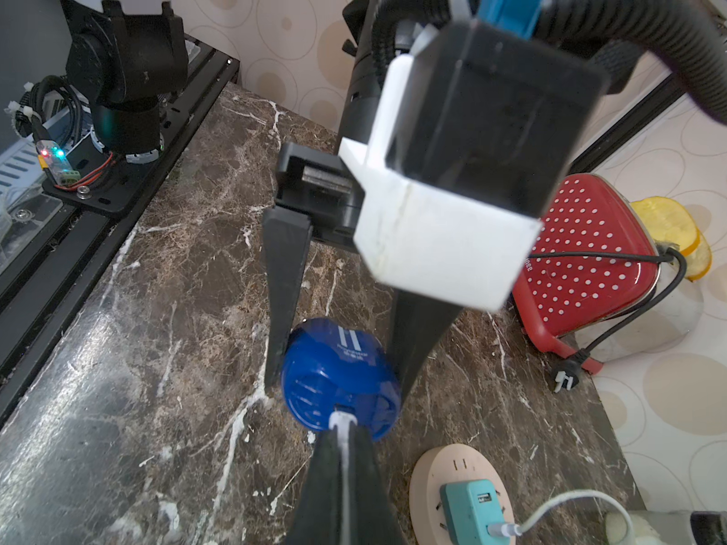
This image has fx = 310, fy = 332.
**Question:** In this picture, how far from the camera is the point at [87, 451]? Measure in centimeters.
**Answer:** 20.3 cm

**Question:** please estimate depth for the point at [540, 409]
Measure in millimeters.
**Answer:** 446 mm

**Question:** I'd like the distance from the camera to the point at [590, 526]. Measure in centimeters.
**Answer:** 38.0 cm

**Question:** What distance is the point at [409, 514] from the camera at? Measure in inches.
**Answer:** 11.4 in

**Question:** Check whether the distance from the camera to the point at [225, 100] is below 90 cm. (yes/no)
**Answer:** Yes

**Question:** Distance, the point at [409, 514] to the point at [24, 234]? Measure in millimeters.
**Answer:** 420 mm

